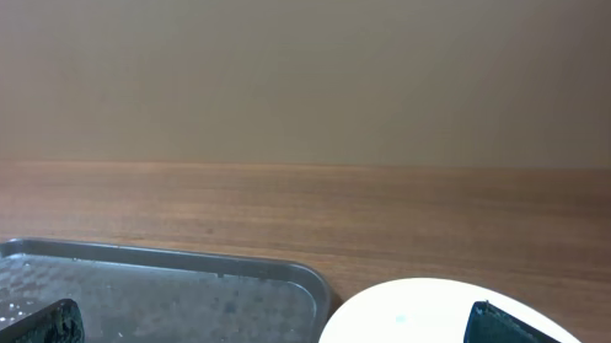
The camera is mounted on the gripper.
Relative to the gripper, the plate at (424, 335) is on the right.
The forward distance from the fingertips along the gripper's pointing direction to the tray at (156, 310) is 8.0 inches.
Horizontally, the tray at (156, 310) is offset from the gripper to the left.
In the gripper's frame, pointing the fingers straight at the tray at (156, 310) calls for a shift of 4.3 inches left and 7.6 inches down.
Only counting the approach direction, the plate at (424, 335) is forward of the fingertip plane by 6.2 inches.
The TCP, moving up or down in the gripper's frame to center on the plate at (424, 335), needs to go 6.8 inches down.
